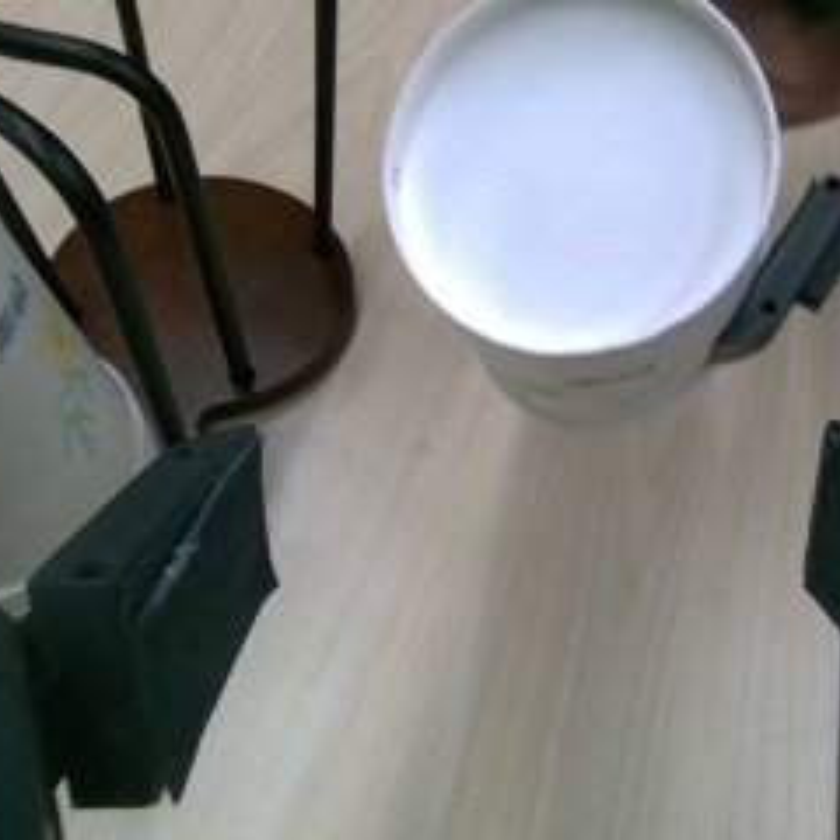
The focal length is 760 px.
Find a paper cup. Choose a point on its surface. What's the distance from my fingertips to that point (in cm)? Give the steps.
Where the fingertips would meet: at (530, 470), depth ~ 11.4 cm
Paper cup: at (582, 159), depth ~ 10.5 cm
Forward = object depth - fingertip depth = 10.5 - 11.4 = -0.9 cm
Right of the fingertips ~ 0.7 cm
Down from the fingertips ~ -4.4 cm
Straight-line distance = sqrt(forward**2 + right**2 + down**2) = sqrt((-0.9)**2 + 0.7**2 + (-4.4)**2) = 4.5 cm
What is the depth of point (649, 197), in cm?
10.2
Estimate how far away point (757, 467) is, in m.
0.273
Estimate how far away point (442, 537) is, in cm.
24.4
